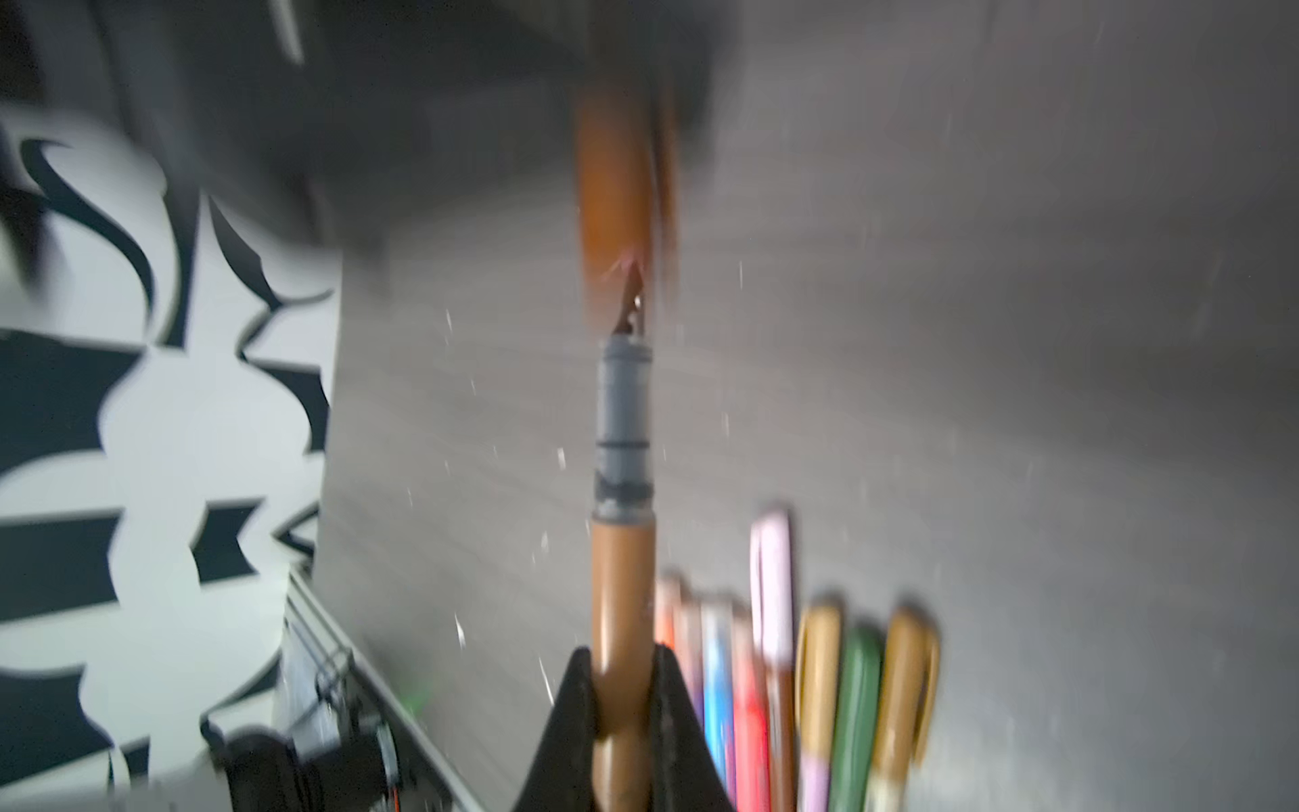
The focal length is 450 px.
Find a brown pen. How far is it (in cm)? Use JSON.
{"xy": [908, 681], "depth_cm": 17.2}
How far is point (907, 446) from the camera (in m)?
0.18
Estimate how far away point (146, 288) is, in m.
0.47
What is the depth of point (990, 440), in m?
0.17
